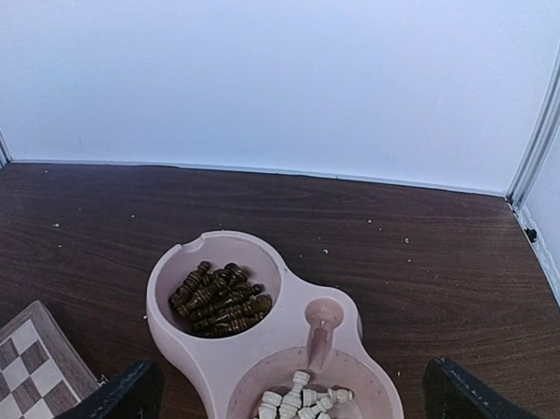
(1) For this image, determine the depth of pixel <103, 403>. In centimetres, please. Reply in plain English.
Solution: Along the camera's viewing axis, pixel <103, 403> is 6.3 centimeters out.
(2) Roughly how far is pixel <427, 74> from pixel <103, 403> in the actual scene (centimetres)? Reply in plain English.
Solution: The estimated distance from pixel <103, 403> to pixel <427, 74> is 50.6 centimeters.
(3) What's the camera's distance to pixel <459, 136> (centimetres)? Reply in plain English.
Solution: Pixel <459, 136> sits 46.0 centimeters from the camera.
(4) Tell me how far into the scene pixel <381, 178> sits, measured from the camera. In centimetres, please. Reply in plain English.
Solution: The camera's distance to pixel <381, 178> comes out to 53.4 centimeters.
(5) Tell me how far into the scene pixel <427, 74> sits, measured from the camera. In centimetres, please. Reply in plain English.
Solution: The depth of pixel <427, 74> is 41.1 centimeters.
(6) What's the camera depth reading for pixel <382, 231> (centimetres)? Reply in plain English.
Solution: From the lens, pixel <382, 231> is about 41.3 centimeters away.
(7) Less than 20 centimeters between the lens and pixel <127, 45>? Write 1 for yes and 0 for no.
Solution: 0
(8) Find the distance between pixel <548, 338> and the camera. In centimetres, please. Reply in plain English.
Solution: The camera sees pixel <548, 338> at a depth of 26.4 centimeters.
